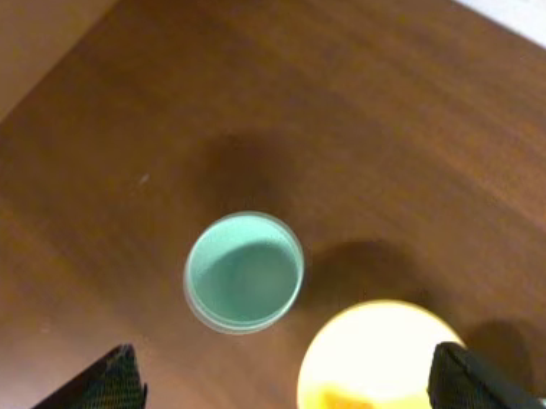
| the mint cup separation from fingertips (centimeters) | 30.5 |
